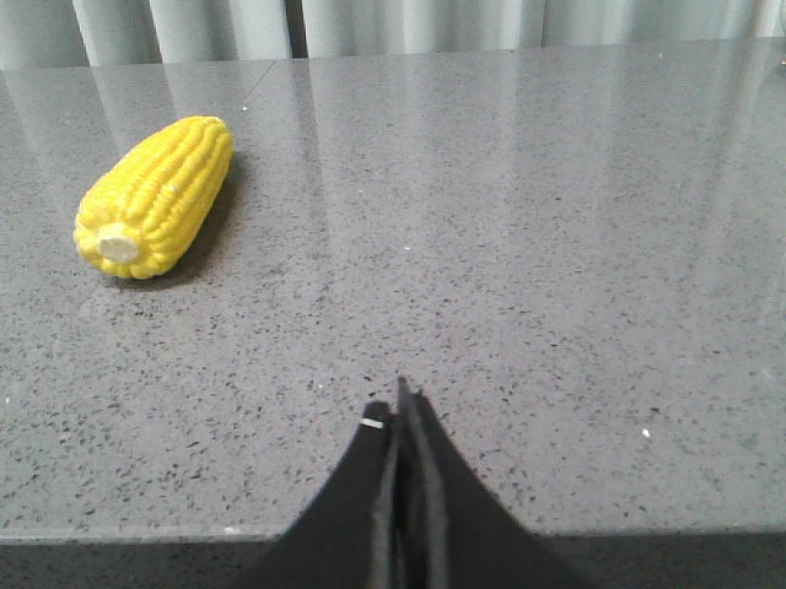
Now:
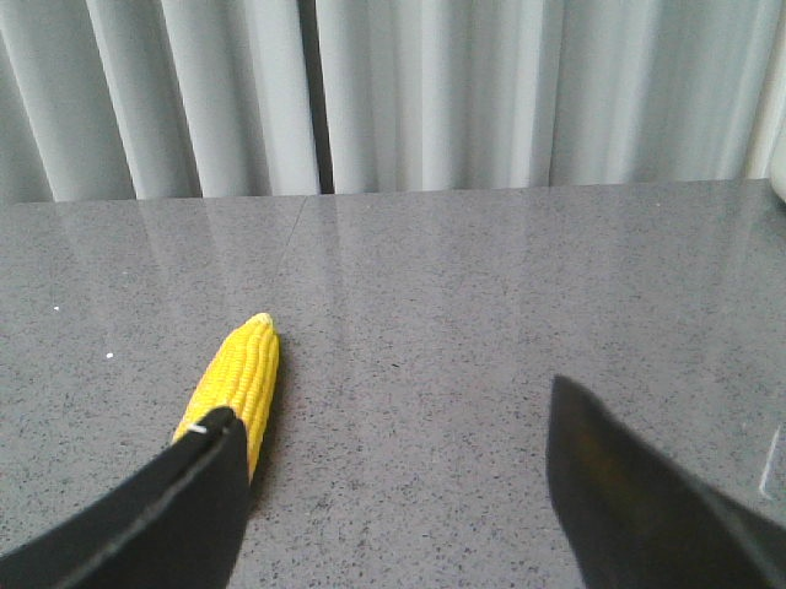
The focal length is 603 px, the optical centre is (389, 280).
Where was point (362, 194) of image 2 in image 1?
[338, 57]
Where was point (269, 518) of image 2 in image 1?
[211, 283]
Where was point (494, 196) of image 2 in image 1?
[482, 55]
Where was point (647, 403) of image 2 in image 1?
[656, 187]
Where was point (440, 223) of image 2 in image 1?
[422, 74]
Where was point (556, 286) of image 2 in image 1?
[551, 111]
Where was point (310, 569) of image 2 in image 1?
[256, 320]
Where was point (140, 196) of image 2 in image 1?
[94, 64]
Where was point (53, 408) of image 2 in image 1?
out of view
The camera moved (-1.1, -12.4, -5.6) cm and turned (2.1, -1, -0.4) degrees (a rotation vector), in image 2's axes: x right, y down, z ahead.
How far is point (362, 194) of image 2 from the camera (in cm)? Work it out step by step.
Match in image 1: (338, 57)
Lens distortion: small
With the camera's turn undone = (338, 57) rotated by (-2.1, 1, 0.4) degrees = (351, 82)
Parallax in y = 82 − 194 = -112 px
Pixels from centre = 82 − 280 = -198 px
Depth = (focal length × move down − pixels from centre × move ahead) ÷ parallax = (603 × (-12.4) − (-198) × (-5.6)) ÷ (-112) = (-7477.2 − 1108.8) ÷ (-112) = -8586 ÷ (-112) = 76.7 cm
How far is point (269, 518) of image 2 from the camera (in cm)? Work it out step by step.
Match in image 1: (211, 283)
Lens distortion: small
With the camera's turn undone = (211, 283) rotated by (-2.1, 1, 0.4) degrees = (222, 304)
Parallax in y = 304 − 518 = -214 px
Pixels from centre = 304 − 280 = 24 px
Depth = (focal length × move down − pixels from centre × move ahead) ÷ parallax = (603 × (-12.4) − 24 × (-5.6)) ÷ (-214) = (-7477.2 − (-134.4)) ÷ (-214) = -7342.8 ÷ (-214) = 34.3 cm
